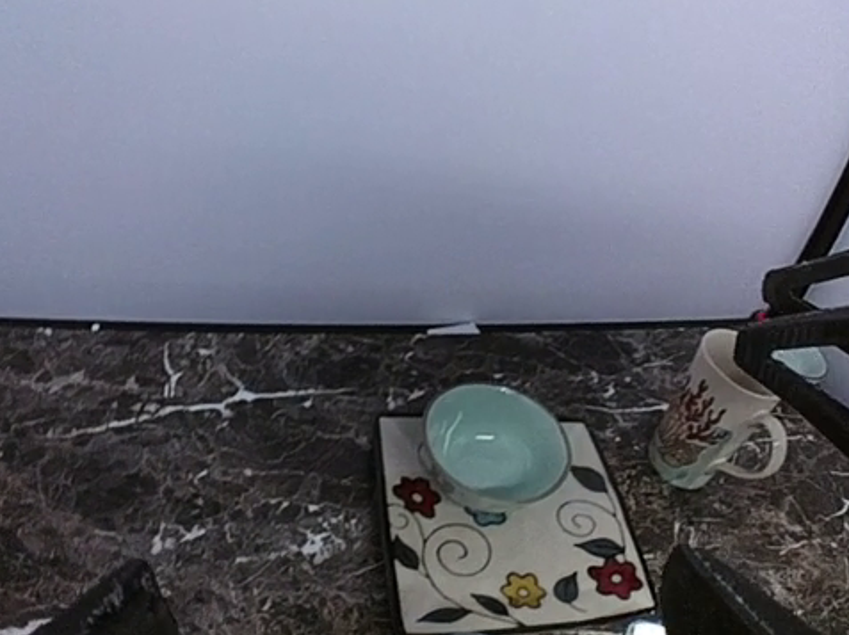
(1) Suppose I mirror this picture across its horizontal axis. Would the flowered plate near <556, 562> then appear on the right or left?
Solution: right
(2) Sorting detections by x ascending, would the flowered plate near <556, 562> come before or after an object sitting exactly at the image centre?
Solution: after
